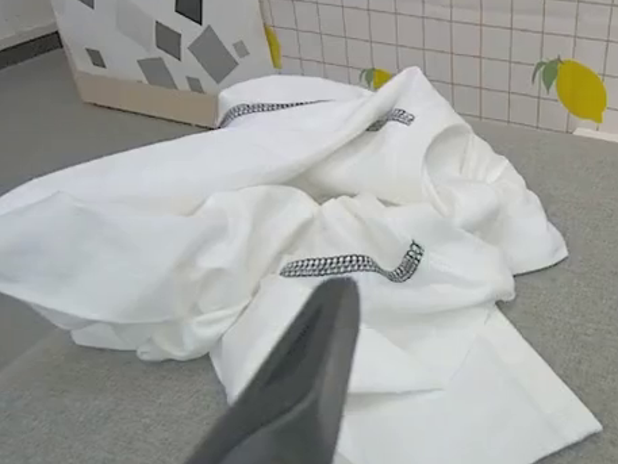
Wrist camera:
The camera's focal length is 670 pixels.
1. Find the depth of point (37,25). [inches] Tell me briefly.
About 76.8 in.
2. Work out which of point (165,108) and point (69,295) is closer to the camera. Tell me briefly.
Looks like point (69,295).
3. camera distance: point (96,355) less than point (33,98)?
Yes.
